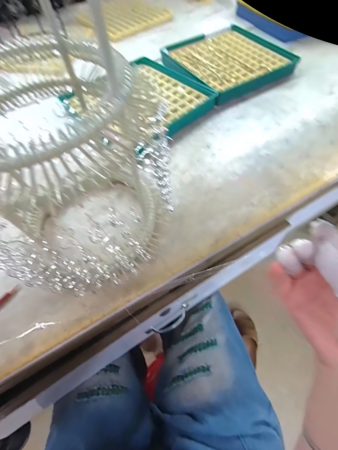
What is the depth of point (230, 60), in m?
0.623
